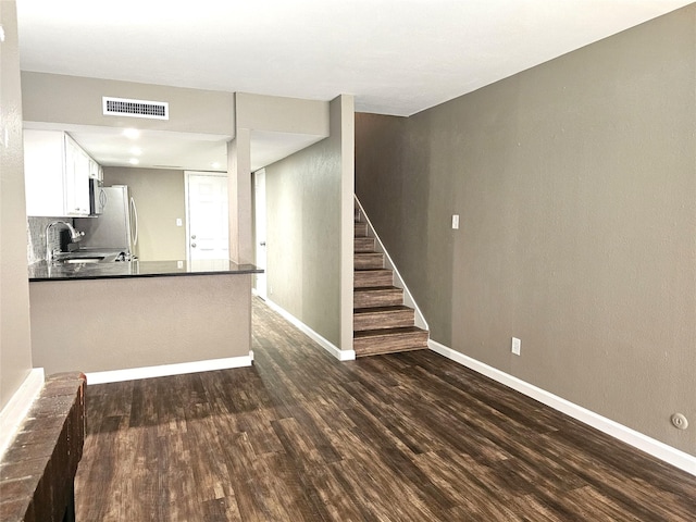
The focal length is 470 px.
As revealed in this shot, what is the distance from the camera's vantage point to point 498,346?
3799mm

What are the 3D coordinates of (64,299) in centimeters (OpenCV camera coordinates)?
(-218, 30, 364)

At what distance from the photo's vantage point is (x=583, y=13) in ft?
8.23

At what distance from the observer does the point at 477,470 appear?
248 cm

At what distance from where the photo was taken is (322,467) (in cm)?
251

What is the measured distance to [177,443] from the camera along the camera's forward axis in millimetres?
2766

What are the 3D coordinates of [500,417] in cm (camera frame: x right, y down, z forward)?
(101, 104, 314)

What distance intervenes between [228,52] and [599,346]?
9.92 ft

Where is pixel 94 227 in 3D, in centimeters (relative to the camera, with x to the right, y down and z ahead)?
(-346, -45, 643)

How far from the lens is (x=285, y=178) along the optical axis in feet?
19.8

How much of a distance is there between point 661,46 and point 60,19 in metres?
3.27

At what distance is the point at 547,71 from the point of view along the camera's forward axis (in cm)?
326

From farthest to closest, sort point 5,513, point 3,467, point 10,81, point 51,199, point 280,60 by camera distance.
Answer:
point 51,199
point 280,60
point 10,81
point 3,467
point 5,513

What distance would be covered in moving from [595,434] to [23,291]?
305 centimetres

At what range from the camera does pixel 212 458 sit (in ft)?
8.50

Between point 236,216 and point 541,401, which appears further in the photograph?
point 236,216

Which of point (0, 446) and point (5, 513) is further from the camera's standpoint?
point (0, 446)

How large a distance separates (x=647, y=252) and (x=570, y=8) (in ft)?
4.54

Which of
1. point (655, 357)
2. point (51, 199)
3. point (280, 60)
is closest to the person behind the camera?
point (655, 357)

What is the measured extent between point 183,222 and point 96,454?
16.9 feet

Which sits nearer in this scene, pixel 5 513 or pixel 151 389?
pixel 5 513

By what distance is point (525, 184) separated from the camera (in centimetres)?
347

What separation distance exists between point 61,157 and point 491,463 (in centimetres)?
398
